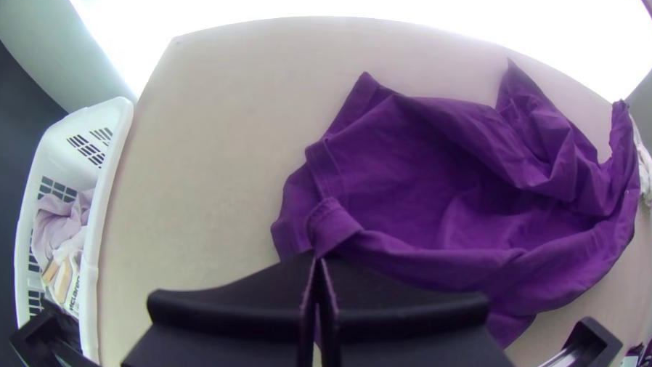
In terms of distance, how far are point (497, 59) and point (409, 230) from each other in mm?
341

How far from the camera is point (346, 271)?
0.253 feet

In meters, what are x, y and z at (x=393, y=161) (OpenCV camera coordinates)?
(0.058, -0.019, 0.210)

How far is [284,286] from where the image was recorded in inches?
2.36

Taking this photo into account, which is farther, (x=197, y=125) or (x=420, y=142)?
(x=197, y=125)

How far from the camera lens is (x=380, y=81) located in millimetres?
270

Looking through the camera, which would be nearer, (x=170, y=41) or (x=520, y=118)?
(x=520, y=118)

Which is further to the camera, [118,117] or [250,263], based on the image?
[118,117]

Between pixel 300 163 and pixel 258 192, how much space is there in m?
0.047

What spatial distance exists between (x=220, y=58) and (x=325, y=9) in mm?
206

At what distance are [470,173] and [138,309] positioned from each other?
0.353 metres

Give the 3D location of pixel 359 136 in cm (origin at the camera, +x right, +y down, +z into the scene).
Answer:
(2.8, -4.0, 20.9)

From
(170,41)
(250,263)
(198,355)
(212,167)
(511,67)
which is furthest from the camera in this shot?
(170,41)

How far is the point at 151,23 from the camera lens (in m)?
0.404

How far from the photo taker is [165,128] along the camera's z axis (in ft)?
0.821

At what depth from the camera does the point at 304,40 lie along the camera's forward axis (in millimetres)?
300

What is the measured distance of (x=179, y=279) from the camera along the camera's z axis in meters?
0.189

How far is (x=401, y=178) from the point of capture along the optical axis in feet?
0.680

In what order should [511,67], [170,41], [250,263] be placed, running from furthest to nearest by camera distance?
[170,41] > [511,67] > [250,263]

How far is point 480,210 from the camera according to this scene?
202 millimetres

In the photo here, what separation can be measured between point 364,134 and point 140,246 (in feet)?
0.806

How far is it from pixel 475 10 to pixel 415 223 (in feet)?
1.688

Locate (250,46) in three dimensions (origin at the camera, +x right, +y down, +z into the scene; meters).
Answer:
(-0.103, -0.189, 0.298)
